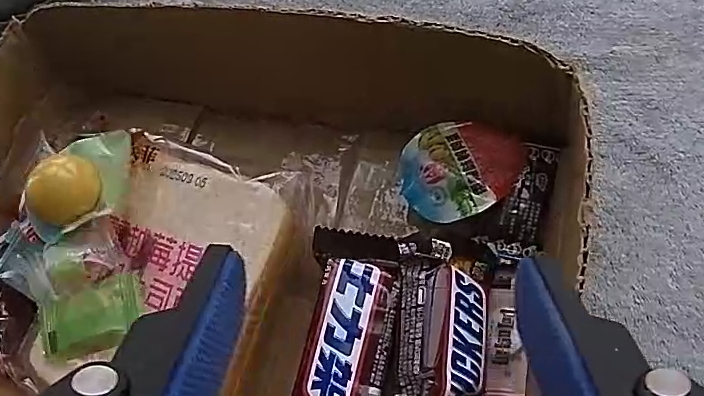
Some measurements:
Which side edge of the image, left or right, would the yellow-topped lollipop reach if pushed sideways along the longest route out? Answer: right
If the image were rotated 180 degrees in its own plane, which side of the round jelly cup would the green candy at (x=87, y=315) be on, right or left? Answer: right
Suppose a light puff of air blows the green candy at (x=87, y=315) slightly toward the camera's right. Do the green candy at (x=87, y=315) and the round jelly cup end up further apart or closer together? Answer: closer together
If only the right half of the picture were kept, would the yellow-topped lollipop be cropped out? Answer: yes
